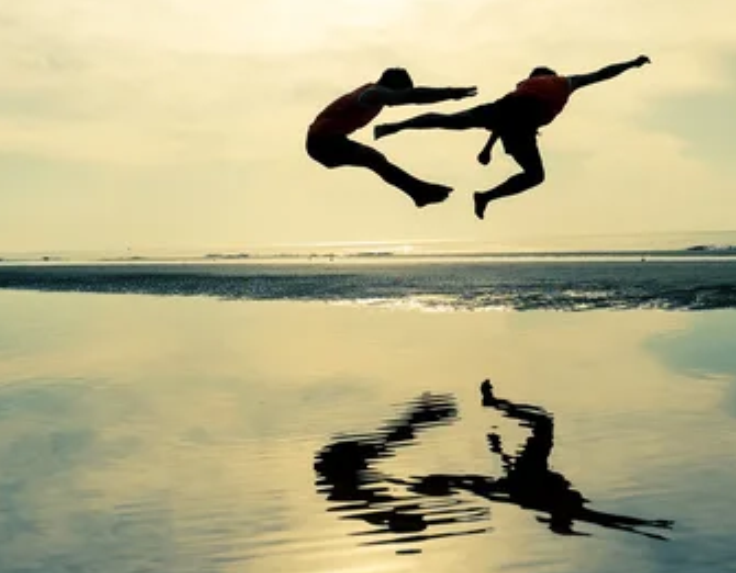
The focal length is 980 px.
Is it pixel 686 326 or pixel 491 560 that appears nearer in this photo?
pixel 491 560

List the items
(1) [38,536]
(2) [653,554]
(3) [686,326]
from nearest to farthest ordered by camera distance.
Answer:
(2) [653,554], (1) [38,536], (3) [686,326]

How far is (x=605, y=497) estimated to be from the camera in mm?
10841

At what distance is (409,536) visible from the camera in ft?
31.9

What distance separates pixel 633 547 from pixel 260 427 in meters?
8.45

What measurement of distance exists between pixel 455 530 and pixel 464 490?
1.68m

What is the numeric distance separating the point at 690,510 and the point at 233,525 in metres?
4.73

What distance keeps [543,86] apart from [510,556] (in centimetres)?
614

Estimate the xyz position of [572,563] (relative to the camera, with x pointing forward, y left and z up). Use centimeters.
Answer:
(858, -178, -240)

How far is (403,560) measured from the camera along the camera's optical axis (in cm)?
895

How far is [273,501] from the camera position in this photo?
11.4 meters

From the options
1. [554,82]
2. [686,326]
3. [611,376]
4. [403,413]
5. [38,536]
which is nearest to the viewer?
[38,536]

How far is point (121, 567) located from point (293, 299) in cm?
4159

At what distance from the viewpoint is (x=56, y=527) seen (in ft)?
35.1

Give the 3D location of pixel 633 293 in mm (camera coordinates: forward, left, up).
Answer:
(46283, -12690, -317)

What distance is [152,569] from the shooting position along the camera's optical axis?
908 centimetres

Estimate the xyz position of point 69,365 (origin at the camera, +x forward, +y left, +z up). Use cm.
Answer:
(2538, 751, -197)

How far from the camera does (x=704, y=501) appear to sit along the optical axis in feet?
34.3

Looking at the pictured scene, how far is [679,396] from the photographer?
17320 mm

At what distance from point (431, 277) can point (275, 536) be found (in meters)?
60.1

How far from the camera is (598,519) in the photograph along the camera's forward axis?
997cm

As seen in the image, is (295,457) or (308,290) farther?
(308,290)

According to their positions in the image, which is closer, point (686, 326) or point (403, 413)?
point (403, 413)
